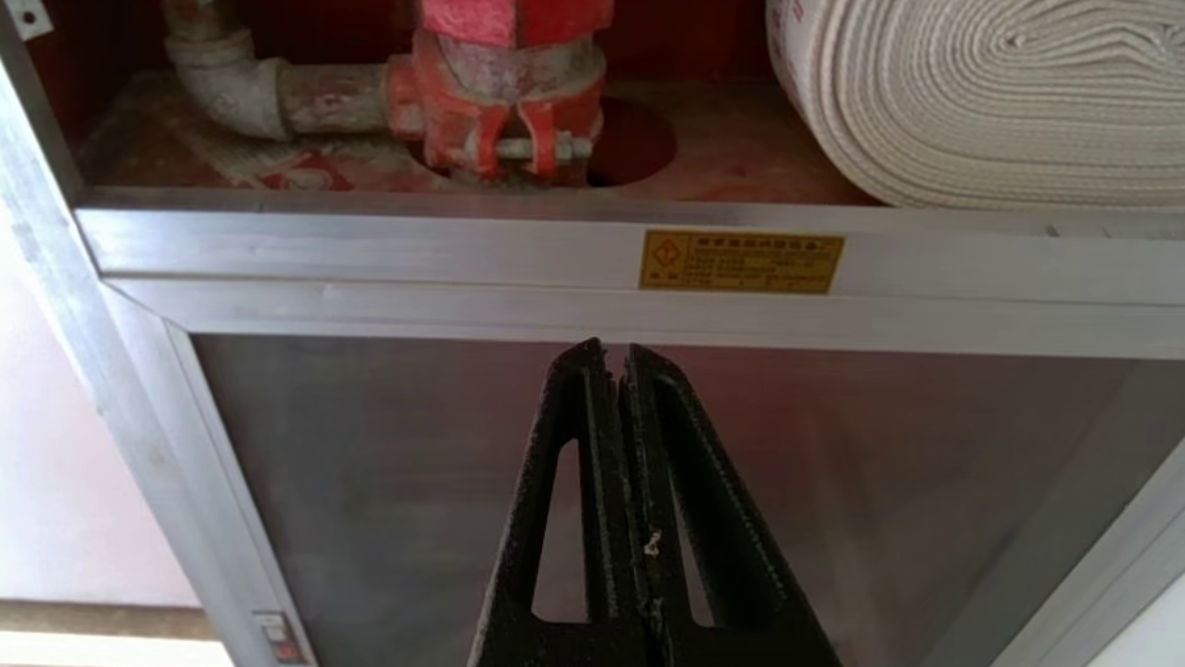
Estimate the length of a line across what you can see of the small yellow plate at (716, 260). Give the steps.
True span ~ 9.4 cm
Edge pixels: (640, 258), (839, 264)
Span in the image = sqrt((839 - 640)**2 + (264 - 258)**2) = 199 px
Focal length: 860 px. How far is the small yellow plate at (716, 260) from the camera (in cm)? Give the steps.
Depth = focal length * true span / span in the image = 860 * 9.4 / 199 = 40.6 cm
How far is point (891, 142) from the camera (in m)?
0.394
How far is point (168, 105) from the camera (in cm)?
47.0
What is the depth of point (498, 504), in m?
0.556
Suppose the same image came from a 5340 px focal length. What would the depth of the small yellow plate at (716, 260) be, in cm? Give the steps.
Depth = focal length * true span / span in the image = 5340 * 9.4 / 199 = 252.2 cm
